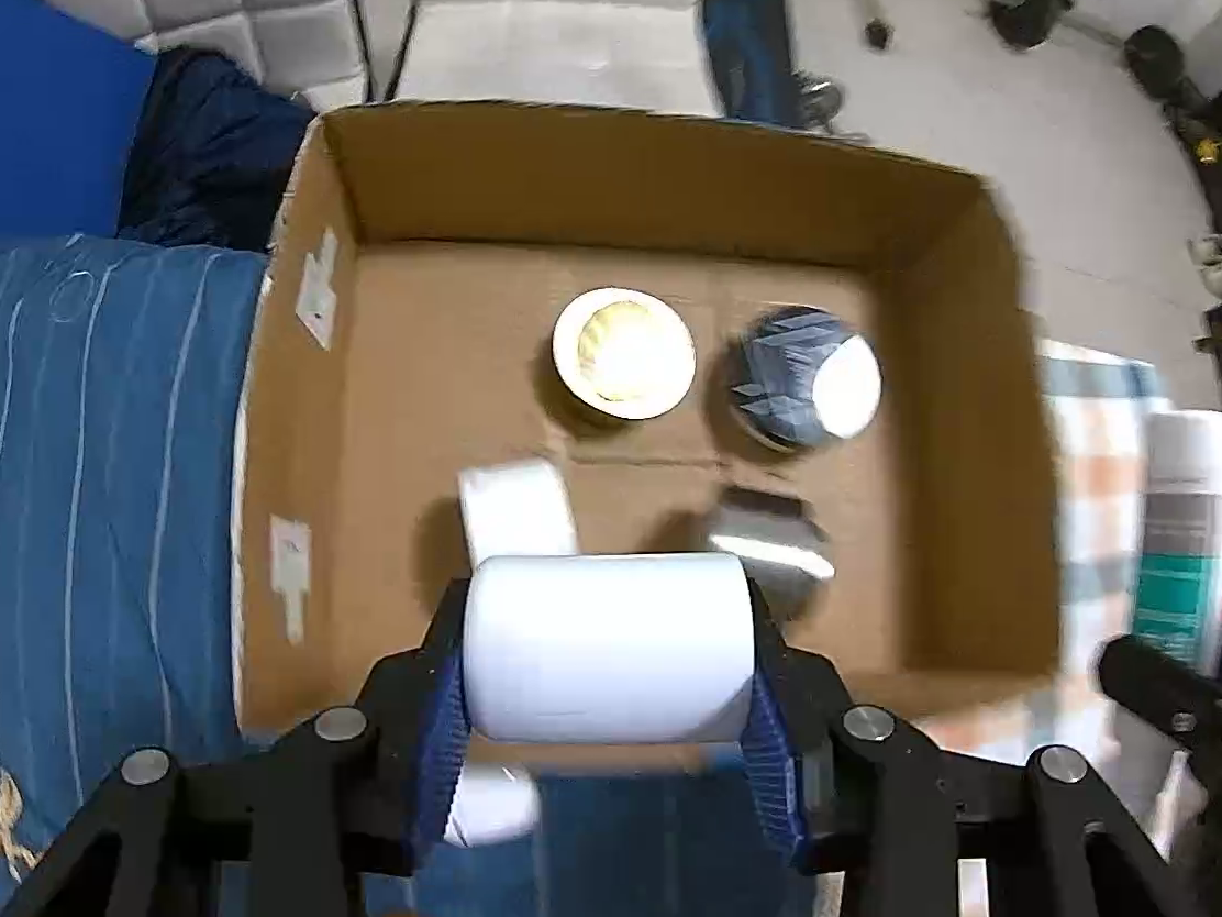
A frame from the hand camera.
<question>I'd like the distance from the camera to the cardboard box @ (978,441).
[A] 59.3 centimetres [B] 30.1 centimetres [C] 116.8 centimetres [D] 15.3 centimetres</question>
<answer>[B] 30.1 centimetres</answer>
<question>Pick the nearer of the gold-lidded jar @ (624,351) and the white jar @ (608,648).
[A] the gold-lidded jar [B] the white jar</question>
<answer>[B] the white jar</answer>
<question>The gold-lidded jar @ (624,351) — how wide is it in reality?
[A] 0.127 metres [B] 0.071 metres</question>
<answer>[B] 0.071 metres</answer>
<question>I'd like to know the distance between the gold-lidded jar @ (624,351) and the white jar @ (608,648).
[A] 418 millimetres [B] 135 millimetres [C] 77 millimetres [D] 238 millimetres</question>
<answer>[D] 238 millimetres</answer>
